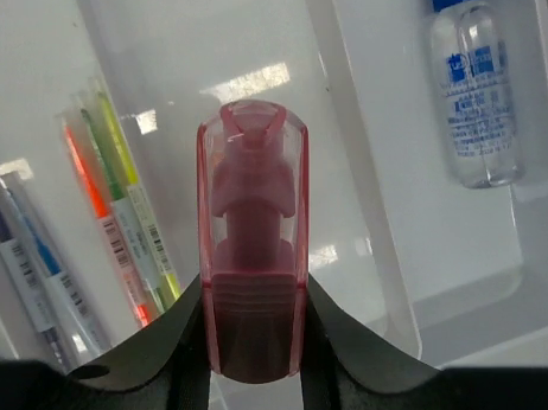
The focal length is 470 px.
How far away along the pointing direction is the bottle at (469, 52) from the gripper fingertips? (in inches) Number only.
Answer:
5.0
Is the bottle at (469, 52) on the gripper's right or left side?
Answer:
right
